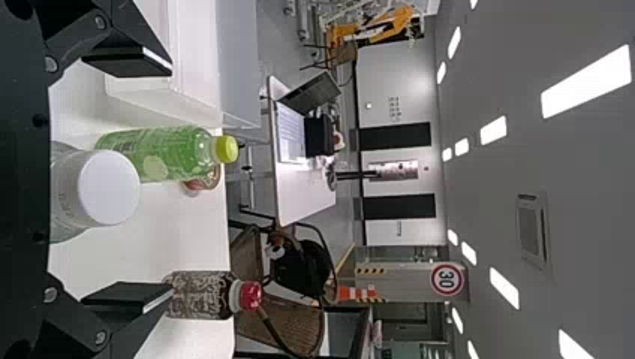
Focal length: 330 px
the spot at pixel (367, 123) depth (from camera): 7.28 meters
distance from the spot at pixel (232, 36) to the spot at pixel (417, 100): 7.16 meters
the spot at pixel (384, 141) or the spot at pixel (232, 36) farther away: The spot at pixel (384, 141)
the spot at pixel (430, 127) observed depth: 7.21 meters
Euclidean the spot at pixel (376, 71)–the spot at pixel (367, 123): 1.20 meters
